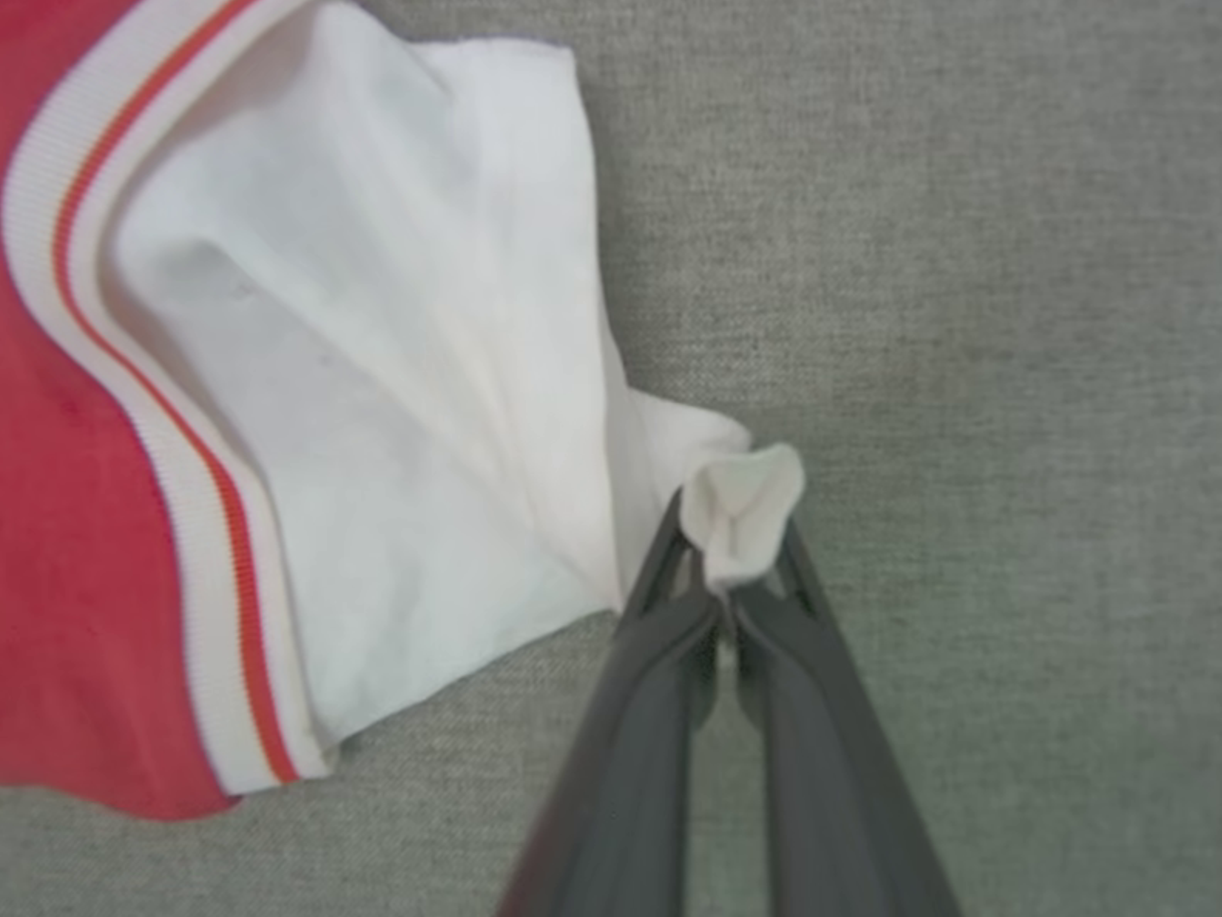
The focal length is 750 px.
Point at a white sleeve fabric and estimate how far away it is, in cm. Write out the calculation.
Location: (355, 243)
Endpoints: (270, 33), (555, 628)
Size in pixels = sqrt((555 - 270)**2 + (628 - 33)**2) = 660 px
Real size ~ 10.4 cm
Distance = focal length * real size / size in pixels = 750 * 10.4 / 660 = 11.8 cm
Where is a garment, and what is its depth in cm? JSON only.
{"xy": [204, 454], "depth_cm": 11.9}
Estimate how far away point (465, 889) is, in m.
0.128
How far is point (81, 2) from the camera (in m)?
0.114
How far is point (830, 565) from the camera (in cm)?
12.5
